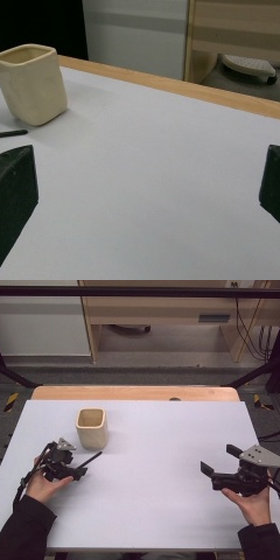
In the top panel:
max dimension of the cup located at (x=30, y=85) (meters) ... 0.13
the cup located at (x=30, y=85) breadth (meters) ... 0.09
